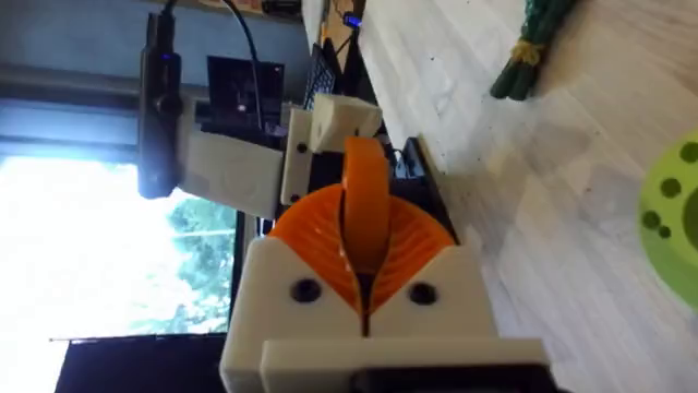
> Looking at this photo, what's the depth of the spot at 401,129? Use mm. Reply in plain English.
Measured from the camera, the spot at 401,129 is 612 millimetres away.
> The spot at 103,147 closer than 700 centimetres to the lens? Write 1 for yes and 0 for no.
1
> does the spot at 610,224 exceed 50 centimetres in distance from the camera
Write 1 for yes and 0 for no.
0
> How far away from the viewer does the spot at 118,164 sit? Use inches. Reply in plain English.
The spot at 118,164 lies at roughly 127 inches from the camera.
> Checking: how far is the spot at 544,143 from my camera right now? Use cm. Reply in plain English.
From the viewpoint of this photo, the spot at 544,143 is 31 centimetres away.
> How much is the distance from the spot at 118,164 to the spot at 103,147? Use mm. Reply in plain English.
Measured point to point, the spot at 118,164 and the spot at 103,147 are 164 millimetres apart.
